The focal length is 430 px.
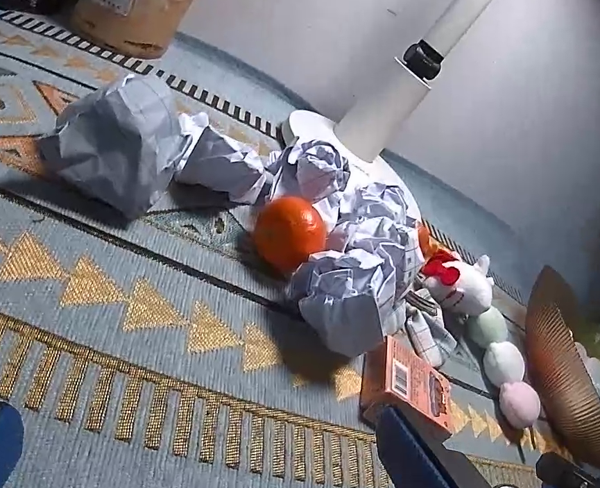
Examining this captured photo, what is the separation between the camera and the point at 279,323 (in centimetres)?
20.9

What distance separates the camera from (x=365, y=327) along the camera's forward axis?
190 millimetres

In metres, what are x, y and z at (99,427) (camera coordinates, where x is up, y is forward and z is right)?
(-0.060, 0.118, -0.063)

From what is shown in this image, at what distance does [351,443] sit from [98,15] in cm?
35.4

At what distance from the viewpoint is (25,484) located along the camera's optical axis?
9.0 cm

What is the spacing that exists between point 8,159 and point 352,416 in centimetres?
21.1

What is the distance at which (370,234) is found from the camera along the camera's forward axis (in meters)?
0.257

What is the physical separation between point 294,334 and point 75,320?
0.356 feet

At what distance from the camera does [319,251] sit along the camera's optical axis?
220mm

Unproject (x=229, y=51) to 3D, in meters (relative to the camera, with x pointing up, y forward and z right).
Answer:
(0.204, 0.413, -0.065)

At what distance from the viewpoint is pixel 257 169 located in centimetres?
21.9

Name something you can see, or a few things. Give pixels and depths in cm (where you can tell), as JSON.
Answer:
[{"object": "white desk lamp", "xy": [445, 48], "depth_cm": 35.7}, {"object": "ribbed bowl", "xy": [570, 375]}, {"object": "patterned mat", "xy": [78, 389], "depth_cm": 12.2}, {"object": "dango plush", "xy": [504, 368], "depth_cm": 31.0}, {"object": "small orange carton", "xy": [407, 383], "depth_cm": 20.8}]

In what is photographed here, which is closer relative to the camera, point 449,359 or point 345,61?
point 449,359

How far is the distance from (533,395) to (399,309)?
15.7 centimetres

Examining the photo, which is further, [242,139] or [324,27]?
[324,27]

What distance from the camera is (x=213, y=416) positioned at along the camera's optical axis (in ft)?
0.491

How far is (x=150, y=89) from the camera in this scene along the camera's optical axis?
0.579 ft

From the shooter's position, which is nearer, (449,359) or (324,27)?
(449,359)
